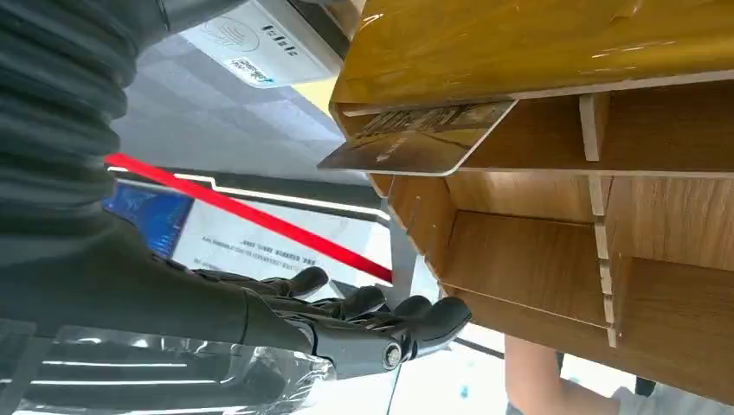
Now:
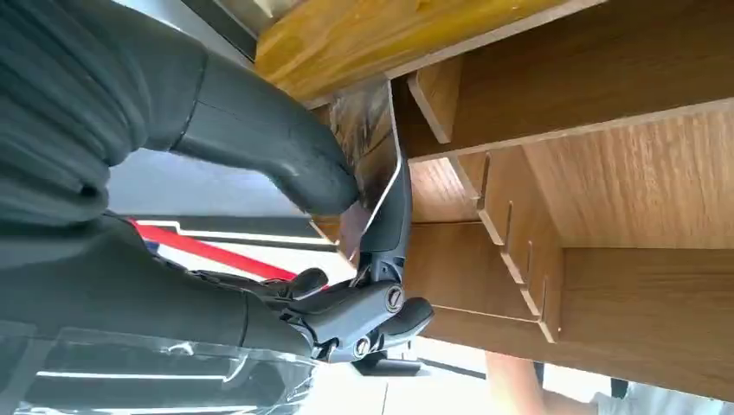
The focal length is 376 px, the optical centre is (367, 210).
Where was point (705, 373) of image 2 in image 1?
out of view
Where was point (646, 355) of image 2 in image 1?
[712, 371]
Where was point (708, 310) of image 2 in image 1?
out of view
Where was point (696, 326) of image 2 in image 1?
out of view
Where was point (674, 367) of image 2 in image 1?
out of view
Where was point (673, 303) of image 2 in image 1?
out of view
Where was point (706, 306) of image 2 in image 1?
out of view
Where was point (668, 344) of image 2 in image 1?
out of view
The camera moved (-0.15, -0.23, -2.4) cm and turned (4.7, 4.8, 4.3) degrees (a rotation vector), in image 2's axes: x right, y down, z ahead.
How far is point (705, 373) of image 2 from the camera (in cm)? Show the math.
In image 1: out of view, so can't triangulate
Depth by eye ≈ 19.3 cm
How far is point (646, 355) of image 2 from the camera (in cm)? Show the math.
In image 1: (712, 371)
Lens distortion: small
With the camera's turn undone = (712, 371) rotated by (-4.7, -4.8, -4.3) degrees = (680, 371)
Parallax in x = 680 − 646 = 34 px
Pixels from centre = 680 − 367 = 313 px
Depth = (focal length × move right − pixels from centre × move ahead) ÷ parallax = (376 × (-0.15) − 313 × (-2.4)) ÷ 34 = (-56.4 − (-751.2)) ÷ 34 = 694.8 ÷ 34 = 20.4 cm
